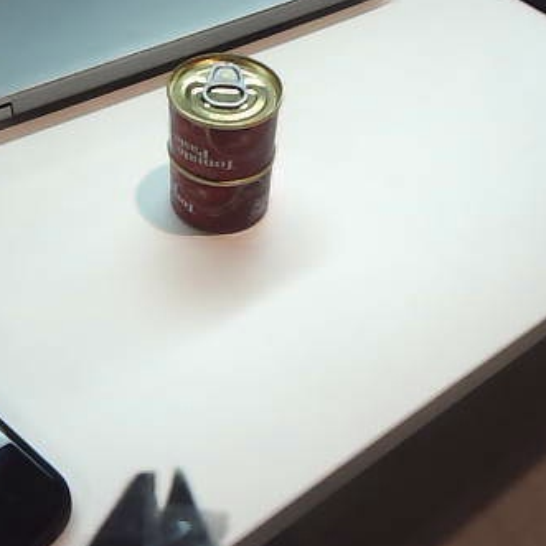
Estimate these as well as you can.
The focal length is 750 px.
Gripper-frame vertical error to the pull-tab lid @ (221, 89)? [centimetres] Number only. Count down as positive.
4
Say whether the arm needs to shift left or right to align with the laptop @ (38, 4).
left
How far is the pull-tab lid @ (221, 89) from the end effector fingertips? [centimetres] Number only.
27
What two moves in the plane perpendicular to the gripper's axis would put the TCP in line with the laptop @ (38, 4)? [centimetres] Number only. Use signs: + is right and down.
[-12, 4]
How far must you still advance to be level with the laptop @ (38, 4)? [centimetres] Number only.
42
